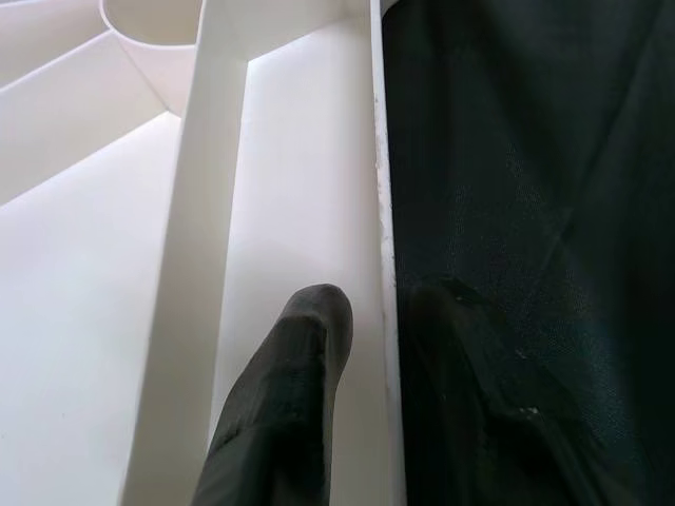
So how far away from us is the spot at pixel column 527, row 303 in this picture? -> 10.3 centimeters
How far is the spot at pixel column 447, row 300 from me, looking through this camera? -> 8.0 centimeters
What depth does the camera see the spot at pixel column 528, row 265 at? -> 10.7 centimeters
